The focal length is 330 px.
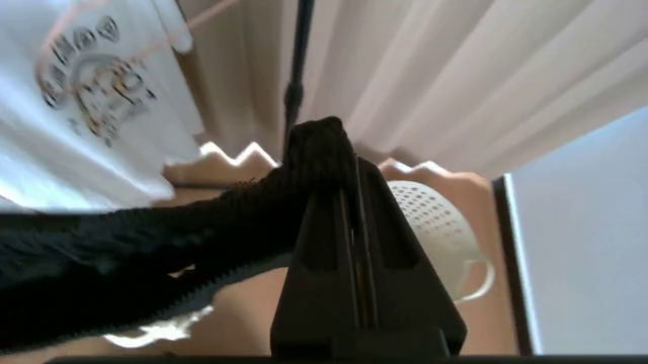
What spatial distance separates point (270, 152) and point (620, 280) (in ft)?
3.966

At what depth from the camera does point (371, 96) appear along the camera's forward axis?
0.933 m

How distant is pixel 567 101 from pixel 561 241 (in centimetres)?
50.4

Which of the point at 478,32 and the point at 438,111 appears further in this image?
the point at 438,111

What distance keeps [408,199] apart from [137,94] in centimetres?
91.6

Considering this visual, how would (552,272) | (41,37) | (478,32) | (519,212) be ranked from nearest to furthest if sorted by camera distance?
(41,37), (478,32), (552,272), (519,212)

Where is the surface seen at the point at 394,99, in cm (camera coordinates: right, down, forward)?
(21.3, -24.7, 97.5)

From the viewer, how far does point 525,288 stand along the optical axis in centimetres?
128.3

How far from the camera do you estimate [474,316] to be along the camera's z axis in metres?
1.319

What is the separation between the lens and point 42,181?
0.487 m

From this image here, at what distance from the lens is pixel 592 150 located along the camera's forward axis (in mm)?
1049

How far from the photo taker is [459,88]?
0.885 m

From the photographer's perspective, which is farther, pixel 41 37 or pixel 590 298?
pixel 590 298

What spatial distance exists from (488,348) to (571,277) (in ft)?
1.393

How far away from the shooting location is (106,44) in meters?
0.532

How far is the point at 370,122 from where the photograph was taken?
1.137 meters

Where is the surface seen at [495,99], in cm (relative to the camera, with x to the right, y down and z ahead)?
(49.5, -24.0, 93.8)

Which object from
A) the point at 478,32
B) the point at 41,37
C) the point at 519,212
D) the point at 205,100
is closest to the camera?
the point at 41,37

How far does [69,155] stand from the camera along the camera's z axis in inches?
21.77

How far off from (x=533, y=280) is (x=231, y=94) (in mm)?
1276

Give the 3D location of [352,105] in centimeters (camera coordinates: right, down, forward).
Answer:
(8.9, -22.5, 95.8)

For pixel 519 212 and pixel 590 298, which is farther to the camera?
pixel 519 212

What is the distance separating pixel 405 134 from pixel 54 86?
37.09 inches
